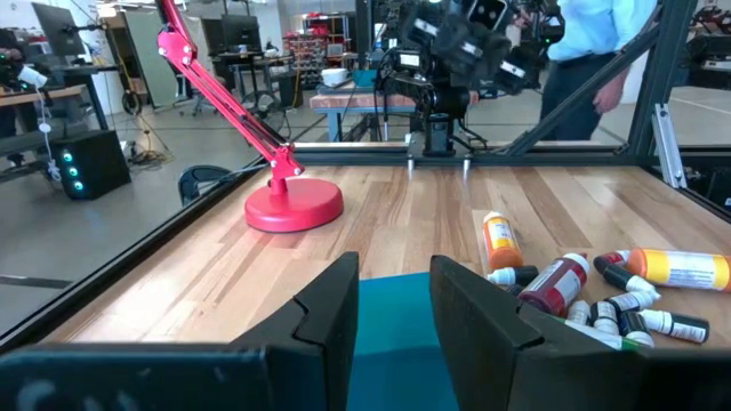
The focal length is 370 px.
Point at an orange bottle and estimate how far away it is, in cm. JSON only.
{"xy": [504, 250], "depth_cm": 37.4}
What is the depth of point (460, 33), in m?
0.510
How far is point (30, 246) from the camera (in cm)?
227.7
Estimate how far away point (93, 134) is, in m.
3.050
